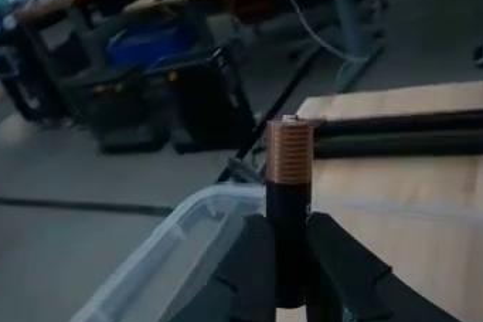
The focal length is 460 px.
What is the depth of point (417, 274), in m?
0.423
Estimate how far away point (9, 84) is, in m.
3.685
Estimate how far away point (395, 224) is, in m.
0.484
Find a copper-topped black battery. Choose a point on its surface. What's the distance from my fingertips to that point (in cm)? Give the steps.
Where the fingertips would meet: at (275, 238), depth ≈ 11.0 cm
Copper-topped black battery: at (291, 131), depth ≈ 10.0 cm
Forward = object depth − fingertip depth = 10.0 − 11.0 = -1.0 cm
Right of the fingertips ≈ 0.3 cm
Down from the fingertips ≈ -2.5 cm
Straight-line distance = √(forward² + right² + down²) = √((-1.0)² + 0.3² + (-2.5)²) = 2.7 cm
